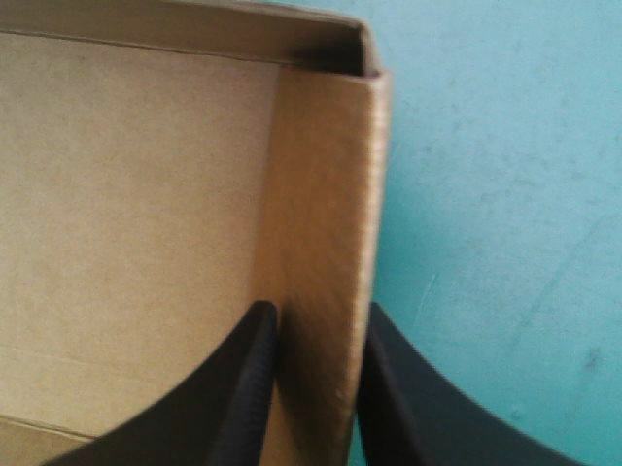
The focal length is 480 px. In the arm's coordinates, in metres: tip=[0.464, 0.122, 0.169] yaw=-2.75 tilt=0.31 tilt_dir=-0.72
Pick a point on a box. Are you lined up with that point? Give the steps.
Box: pixel (143, 196)
Going straight down, the gripper lands at: (339, 268)
Gap right in the picture: about -0.079 m
Gap up in the picture: about 0.029 m
Picture right, in the arm's axes = (cos(yaw), sin(yaw)) = (cos(-2.75), sin(-2.75)) = (-0.924, -0.382)
Picture up, in the arm's axes = (-sin(yaw), cos(yaw)) = (0.382, -0.924)
Move = gap right * picture right + gap up * picture up = -0.079 * (-0.924, -0.382) + 0.029 * (0.382, -0.924) = (0.084, 0.003) m
New position = tip + move = (0.464, 0.122) + (0.084, 0.003) = (0.548, 0.125) m
Length of the move = sqrt(0.084^2 + 0.003^2) = 0.084 m
Lined up (within 0.02 m)? 0.084 >= 0.02, so no
